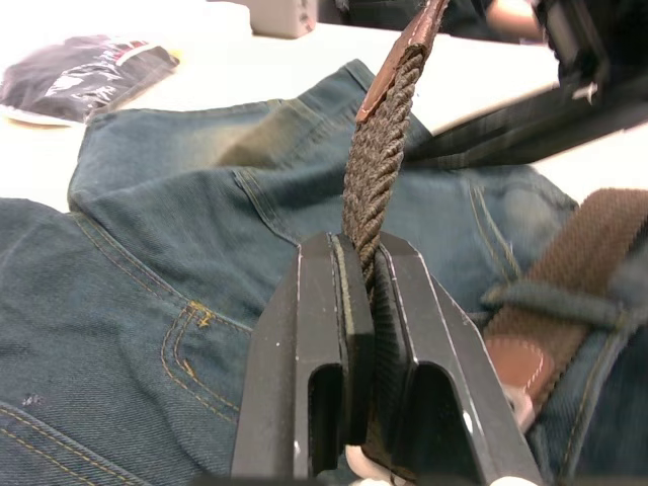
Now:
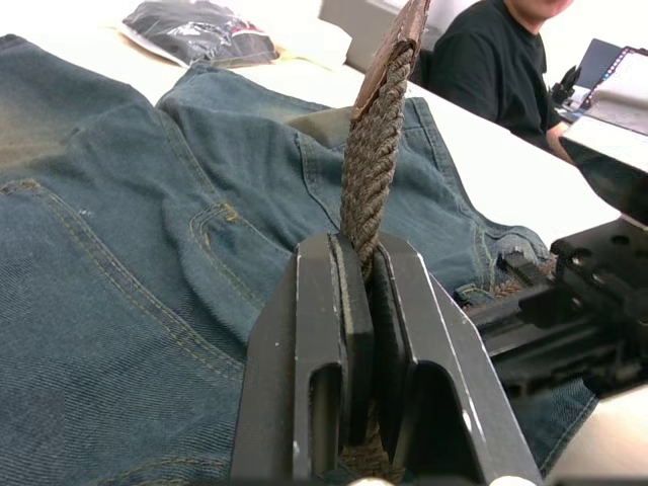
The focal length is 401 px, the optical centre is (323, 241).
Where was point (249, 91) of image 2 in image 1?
[163, 126]
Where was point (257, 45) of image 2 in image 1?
[150, 61]
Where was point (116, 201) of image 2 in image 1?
[65, 363]
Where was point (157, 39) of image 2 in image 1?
[38, 108]
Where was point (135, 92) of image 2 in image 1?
[35, 208]
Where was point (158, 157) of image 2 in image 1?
[91, 277]
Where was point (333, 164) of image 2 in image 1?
[287, 188]
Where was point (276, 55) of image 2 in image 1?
[176, 61]
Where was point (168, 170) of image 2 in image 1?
[109, 289]
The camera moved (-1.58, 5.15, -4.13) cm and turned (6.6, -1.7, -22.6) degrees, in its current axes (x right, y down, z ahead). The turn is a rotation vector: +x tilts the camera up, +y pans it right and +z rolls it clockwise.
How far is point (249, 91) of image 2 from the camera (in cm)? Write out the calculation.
Match in image 1: (163, 126)
Lens distortion: small
Without the rotation = (163, 126) rotated by (-6.6, 1.7, 22.6) degrees = (226, 127)
Parallax in y = 127 - 91 = 36 px
Pixels from centre = 127 - 241 = -114 px
Depth = (focal length · move down - pixels from centre · move ahead) / parallax = (401 · 5.15 - (-114) · (-4.13)) / 36 = (2065.15 - 470.82) / 36 = 1594.33 / 36 = 44.3 cm
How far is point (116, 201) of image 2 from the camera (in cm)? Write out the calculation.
Match in image 1: (65, 363)
Lens distortion: small
Without the rotation = (65, 363) rotated by (-6.6, 1.7, 22.6) degrees = (39, 302)
Parallax in y = 302 - 201 = 101 px
Pixels from centre = 302 - 241 = 61 px
Depth = (focal length · move down - pixels from centre · move ahead) / parallax = (401 · 5.15 - 61 · (-4.13)) / 101 = (2065.15 - (-251.93)) / 101 = 2317.08 / 101 = 22.9 cm
